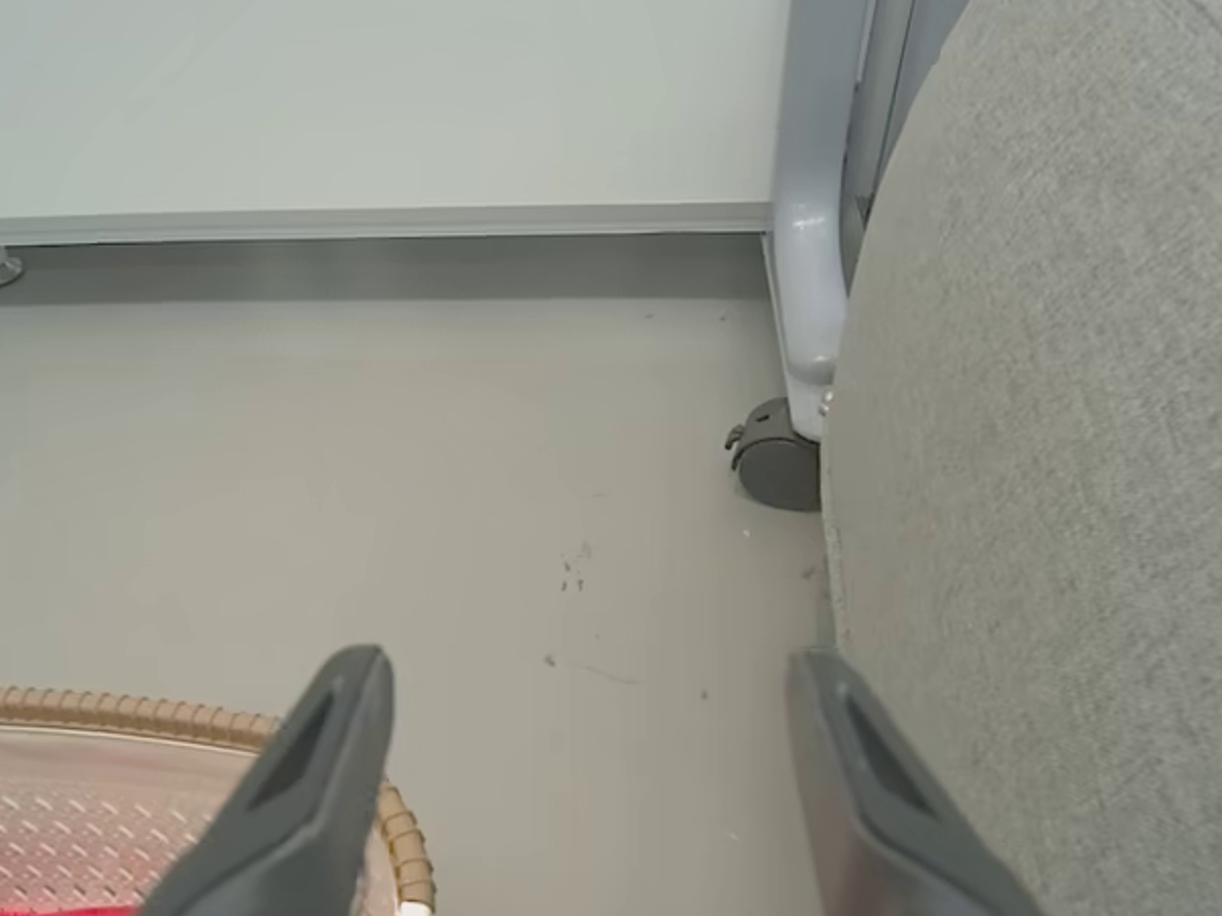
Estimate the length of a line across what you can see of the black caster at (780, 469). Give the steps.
Real span ≈ 6.1 cm
Opposite edges: (752, 412), (802, 512)
Span in pixels = √((802 − 752)² + (512 − 412)²) = 112 px
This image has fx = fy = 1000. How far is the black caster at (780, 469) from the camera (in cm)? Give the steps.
Distance = focal length × real span ÷ span in pixels = 1000 × 6.1 ÷ 112 = 54.5 cm
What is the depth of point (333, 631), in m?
0.524
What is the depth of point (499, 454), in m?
0.597
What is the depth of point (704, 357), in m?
0.639
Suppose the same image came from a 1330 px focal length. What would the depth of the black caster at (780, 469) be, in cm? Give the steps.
Distance = focal length × real span ÷ span in pixels = 1330 × 6.1 ÷ 112 = 72.4 cm
